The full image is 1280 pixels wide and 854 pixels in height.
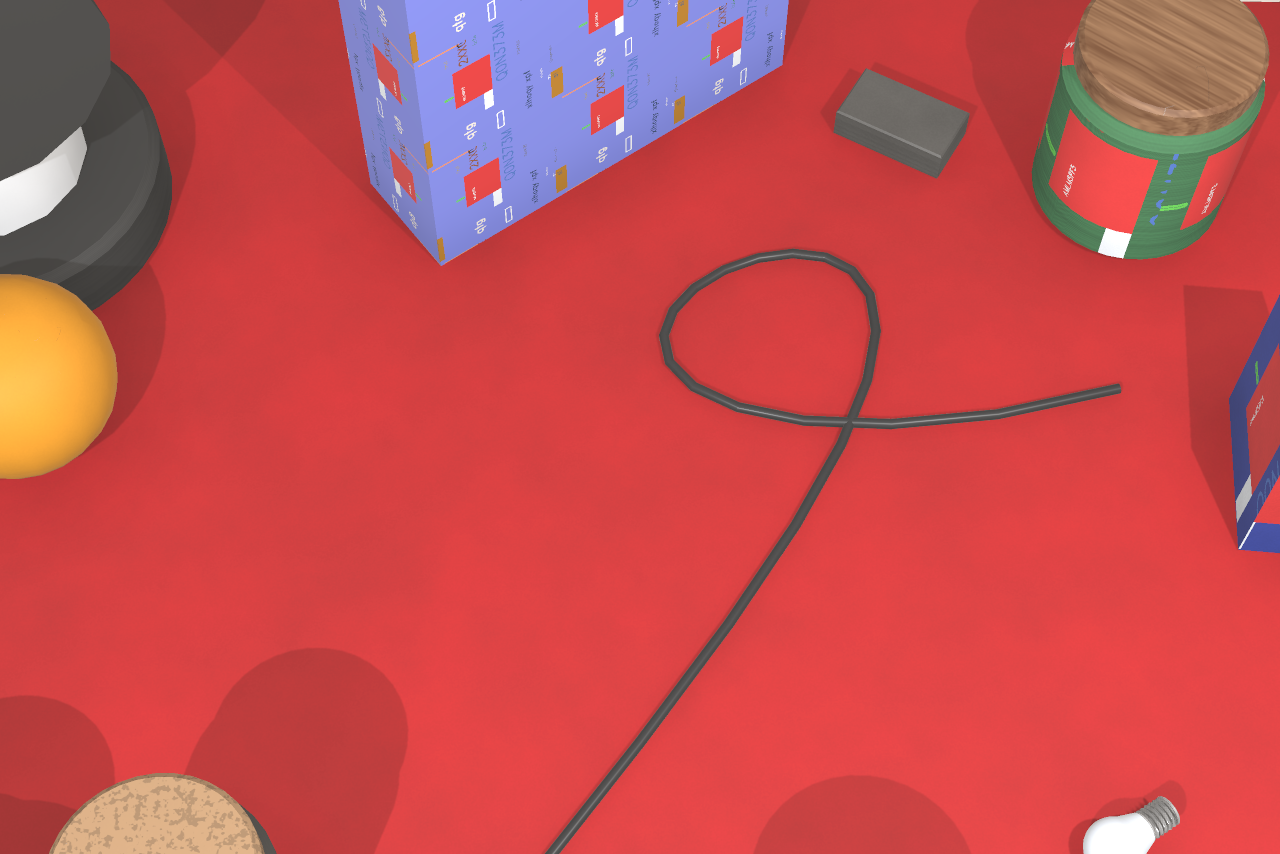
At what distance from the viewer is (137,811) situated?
0.63 m

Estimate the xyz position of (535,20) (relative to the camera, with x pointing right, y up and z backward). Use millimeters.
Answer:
(-39, 153, -776)

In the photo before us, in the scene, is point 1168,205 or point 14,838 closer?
point 14,838

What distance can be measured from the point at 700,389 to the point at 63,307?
24.9cm

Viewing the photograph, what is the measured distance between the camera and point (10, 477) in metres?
0.78

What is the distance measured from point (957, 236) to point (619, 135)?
149mm

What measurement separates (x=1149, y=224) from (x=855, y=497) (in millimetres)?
167

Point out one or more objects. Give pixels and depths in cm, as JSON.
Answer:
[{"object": "jar", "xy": [1149, 122], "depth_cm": 78.8}, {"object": "bulb", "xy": [1131, 829], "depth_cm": 71.7}]

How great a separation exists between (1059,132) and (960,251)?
0.07 metres

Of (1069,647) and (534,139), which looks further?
(534,139)

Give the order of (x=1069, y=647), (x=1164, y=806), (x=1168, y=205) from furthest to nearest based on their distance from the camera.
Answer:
(x=1168, y=205) > (x=1069, y=647) > (x=1164, y=806)

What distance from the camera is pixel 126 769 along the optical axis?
0.75 m

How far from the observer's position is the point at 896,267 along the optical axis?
2.826 ft

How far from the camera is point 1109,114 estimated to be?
2.622 ft

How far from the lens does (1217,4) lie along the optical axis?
2.651 ft

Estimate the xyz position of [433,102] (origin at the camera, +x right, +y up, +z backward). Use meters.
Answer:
(-0.078, 0.122, -0.773)

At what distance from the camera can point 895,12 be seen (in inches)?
36.71

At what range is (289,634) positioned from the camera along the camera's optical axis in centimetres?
77.5
